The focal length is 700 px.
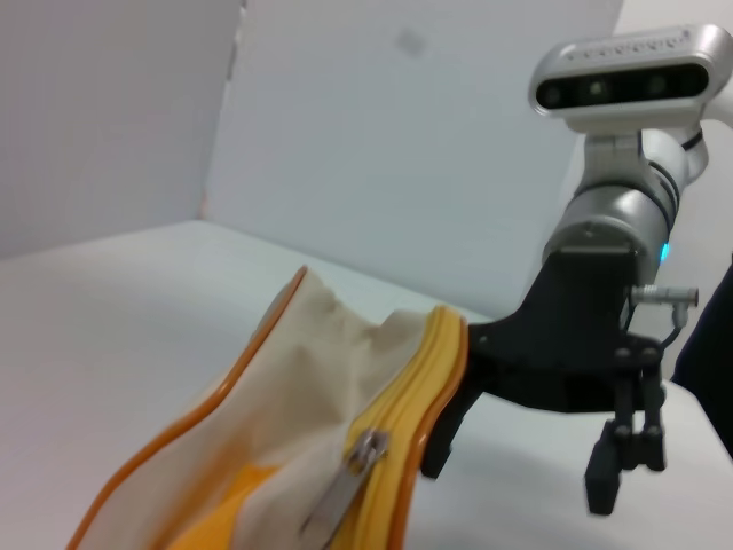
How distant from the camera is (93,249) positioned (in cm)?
65.5

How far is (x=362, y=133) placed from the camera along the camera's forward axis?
0.817 meters

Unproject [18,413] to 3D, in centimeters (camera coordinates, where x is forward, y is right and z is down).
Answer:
(36.8, -17.7, 7.0)

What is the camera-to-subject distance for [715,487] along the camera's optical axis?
1.718ft

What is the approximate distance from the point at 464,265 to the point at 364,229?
0.412 feet

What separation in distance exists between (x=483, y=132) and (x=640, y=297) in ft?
1.554

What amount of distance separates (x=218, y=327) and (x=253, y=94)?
38.5 centimetres

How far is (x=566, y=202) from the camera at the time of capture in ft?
2.534

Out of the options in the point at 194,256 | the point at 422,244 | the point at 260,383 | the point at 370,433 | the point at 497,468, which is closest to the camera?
the point at 370,433

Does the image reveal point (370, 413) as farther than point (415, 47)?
No

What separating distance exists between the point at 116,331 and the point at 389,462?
14.51 inches

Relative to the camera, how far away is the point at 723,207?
32.90 inches

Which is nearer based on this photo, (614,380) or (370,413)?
(370,413)

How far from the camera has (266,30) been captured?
824 mm

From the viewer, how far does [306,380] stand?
0.232m

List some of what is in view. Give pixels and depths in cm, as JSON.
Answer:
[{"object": "zipper", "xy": [395, 458], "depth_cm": 17.5}]

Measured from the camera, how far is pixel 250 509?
170mm

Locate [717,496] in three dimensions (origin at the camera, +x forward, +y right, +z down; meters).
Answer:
(0.509, 0.259, 0.158)
